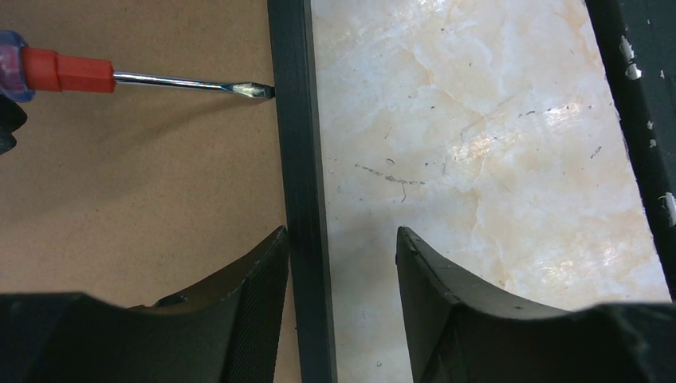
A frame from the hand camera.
sideways move needed to align with the screwdriver at [36, 69] in cm?
Answer:
left 9
